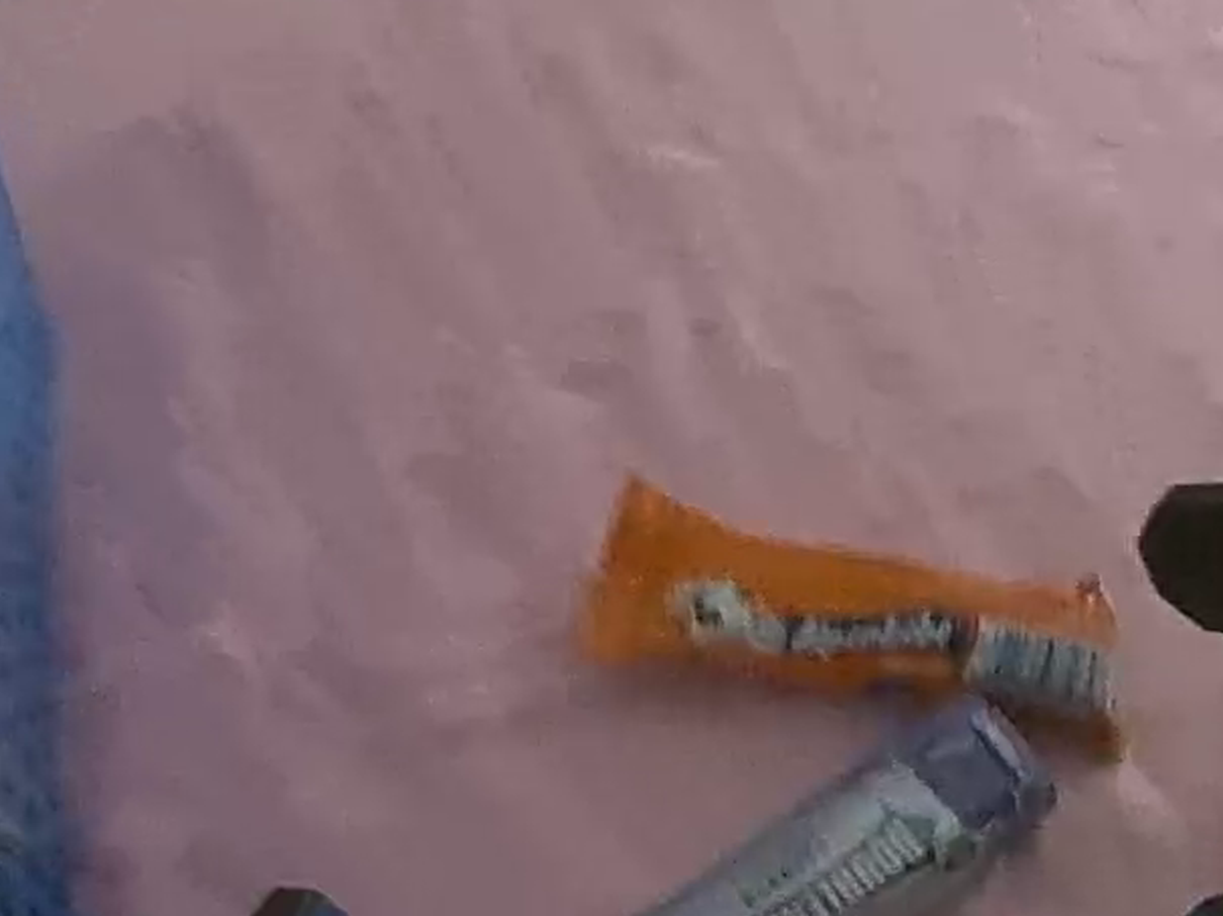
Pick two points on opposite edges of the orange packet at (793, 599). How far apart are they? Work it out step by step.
Actual size ≈ 10.3 cm
Edges: (595, 564), (1110, 656)
Size in the image = √((1110 - 595)² + (656 - 564)²) = 523 px
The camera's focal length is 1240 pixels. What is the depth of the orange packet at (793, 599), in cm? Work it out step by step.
Depth = focal length × actual size / size in the image = 1240 × 10.3 / 523 = 24.4 cm
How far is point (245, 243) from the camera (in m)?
0.311
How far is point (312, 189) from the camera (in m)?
0.325
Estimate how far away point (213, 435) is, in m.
0.274
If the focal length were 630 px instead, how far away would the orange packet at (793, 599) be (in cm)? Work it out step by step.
Depth = focal length × actual size / size in the image = 630 × 10.3 / 523 = 12.4 cm
